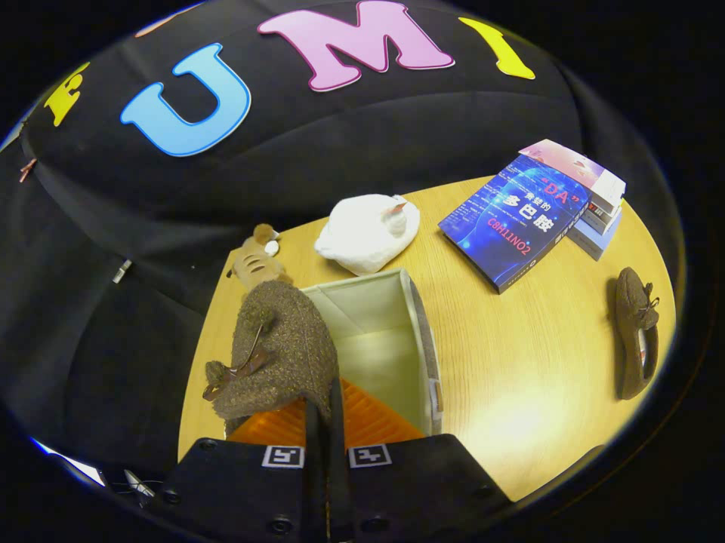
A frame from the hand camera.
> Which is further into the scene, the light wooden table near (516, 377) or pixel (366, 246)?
Pixel (366, 246).
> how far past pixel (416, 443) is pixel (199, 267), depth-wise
30.1 inches.
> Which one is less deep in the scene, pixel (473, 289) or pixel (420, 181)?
Pixel (473, 289).
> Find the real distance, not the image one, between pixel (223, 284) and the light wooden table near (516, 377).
30.2 inches.
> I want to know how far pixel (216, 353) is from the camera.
19.2 inches.
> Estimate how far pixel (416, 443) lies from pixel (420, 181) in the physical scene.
26.9 inches.
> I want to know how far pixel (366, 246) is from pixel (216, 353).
18.0 inches.
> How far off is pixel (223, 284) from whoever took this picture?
26.4 inches.
